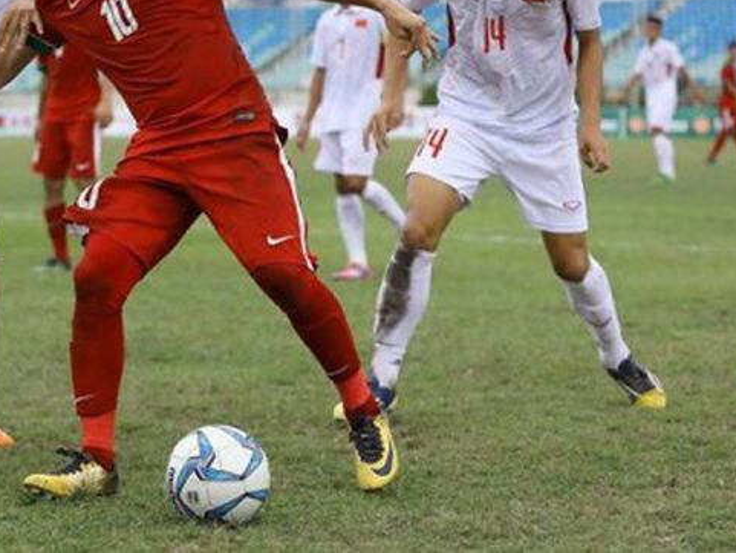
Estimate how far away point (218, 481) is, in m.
5.129
